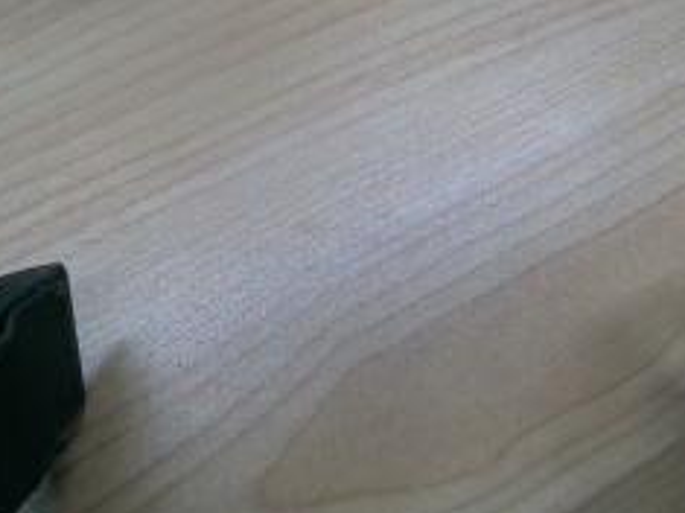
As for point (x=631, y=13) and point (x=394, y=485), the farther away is point (x=631, y=13).
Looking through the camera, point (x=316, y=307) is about 0.10 metres away.
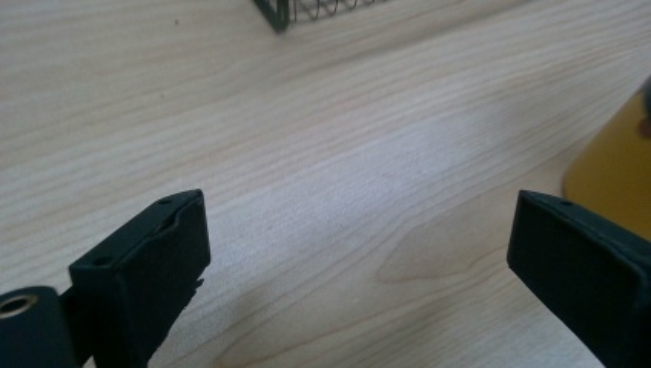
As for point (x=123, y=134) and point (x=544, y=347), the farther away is point (x=123, y=134).
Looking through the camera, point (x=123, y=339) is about 0.06 metres away.
